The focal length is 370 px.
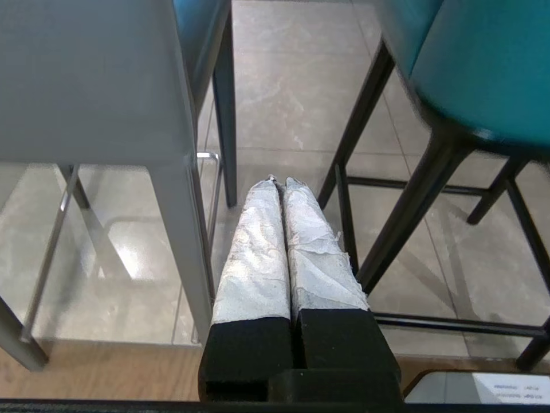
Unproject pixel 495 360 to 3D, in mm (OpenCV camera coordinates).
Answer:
(449, 316, 791)

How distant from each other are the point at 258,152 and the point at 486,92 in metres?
0.857

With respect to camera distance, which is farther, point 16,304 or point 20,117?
point 16,304

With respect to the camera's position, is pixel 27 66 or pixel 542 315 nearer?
pixel 27 66

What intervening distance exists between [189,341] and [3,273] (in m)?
0.480

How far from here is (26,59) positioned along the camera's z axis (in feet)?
0.780

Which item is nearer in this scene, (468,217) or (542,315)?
(542,315)

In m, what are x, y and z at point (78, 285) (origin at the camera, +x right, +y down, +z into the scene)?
(-0.455, 0.182, 0.820)

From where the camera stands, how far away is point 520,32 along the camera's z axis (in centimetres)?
28.5

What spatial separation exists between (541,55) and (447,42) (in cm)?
7.3

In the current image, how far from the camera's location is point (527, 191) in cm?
111.5

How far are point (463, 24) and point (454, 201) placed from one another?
0.843 m

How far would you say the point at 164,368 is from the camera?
72.5cm

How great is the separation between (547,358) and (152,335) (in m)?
0.820

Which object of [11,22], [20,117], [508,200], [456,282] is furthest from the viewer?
[508,200]

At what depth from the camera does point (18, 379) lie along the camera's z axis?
680 mm

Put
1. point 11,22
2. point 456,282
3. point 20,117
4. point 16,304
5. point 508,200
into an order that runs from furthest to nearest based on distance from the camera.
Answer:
point 508,200, point 456,282, point 16,304, point 20,117, point 11,22

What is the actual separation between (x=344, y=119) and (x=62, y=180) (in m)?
0.913

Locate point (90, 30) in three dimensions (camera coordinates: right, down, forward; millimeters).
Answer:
(-117, -112, 227)

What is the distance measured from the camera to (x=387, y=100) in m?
1.376

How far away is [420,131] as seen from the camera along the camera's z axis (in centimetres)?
127.4

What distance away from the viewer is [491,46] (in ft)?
0.997

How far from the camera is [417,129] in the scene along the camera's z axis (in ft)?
4.190
